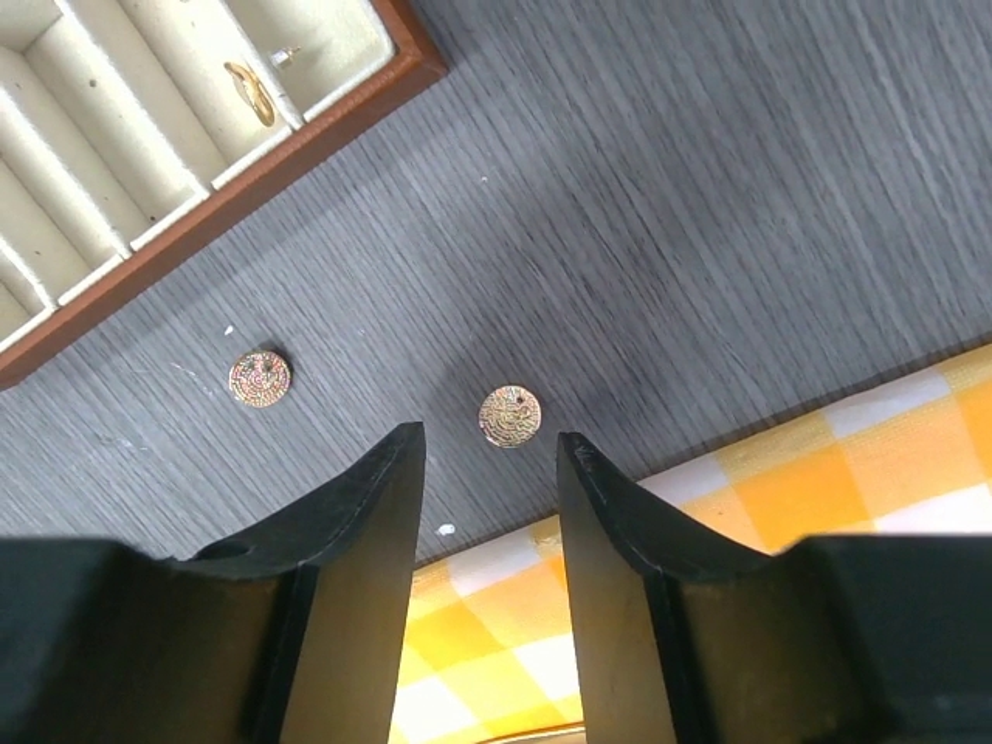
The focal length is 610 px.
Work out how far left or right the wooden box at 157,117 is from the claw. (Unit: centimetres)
Left 6.7 centimetres
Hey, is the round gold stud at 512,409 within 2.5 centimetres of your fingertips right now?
Yes
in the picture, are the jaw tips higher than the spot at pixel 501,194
No
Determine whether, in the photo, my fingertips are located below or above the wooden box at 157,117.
Below
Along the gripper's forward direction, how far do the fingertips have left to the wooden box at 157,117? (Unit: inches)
Around 1.4 inches
